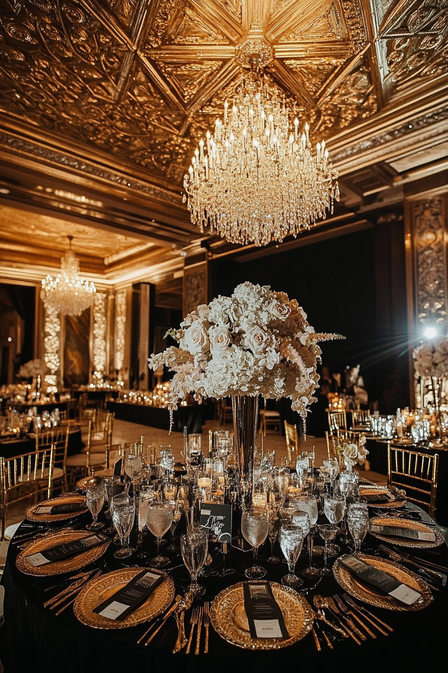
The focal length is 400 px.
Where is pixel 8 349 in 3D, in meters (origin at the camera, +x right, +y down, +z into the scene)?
(-6.30, 0.37, 11.77)

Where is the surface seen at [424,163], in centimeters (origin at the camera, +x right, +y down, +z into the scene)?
(297, -256, 597)

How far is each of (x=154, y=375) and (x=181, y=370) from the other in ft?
33.8

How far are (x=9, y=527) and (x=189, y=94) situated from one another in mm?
4757

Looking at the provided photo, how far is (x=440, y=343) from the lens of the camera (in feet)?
14.3

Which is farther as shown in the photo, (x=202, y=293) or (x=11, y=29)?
(x=202, y=293)

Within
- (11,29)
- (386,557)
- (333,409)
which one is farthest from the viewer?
(333,409)

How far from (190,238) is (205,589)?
8.57 m

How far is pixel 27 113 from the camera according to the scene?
5.01 m

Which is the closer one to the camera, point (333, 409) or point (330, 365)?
point (333, 409)

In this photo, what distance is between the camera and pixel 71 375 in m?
12.7

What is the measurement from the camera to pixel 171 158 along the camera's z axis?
6188mm

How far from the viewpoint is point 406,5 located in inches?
139

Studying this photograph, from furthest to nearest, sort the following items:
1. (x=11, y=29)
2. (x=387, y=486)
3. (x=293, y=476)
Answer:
1. (x=11, y=29)
2. (x=387, y=486)
3. (x=293, y=476)

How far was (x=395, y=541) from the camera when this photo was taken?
1649mm

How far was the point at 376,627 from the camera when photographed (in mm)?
1095

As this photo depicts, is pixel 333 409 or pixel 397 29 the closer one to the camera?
pixel 397 29

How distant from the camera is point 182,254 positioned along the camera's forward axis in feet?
33.6

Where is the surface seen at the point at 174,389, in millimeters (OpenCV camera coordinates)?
(-233, 252, 1901)

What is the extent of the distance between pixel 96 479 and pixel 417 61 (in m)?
4.99

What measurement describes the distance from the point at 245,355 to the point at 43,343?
38.7ft

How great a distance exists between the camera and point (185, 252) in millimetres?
10102

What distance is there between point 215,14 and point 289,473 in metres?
3.96
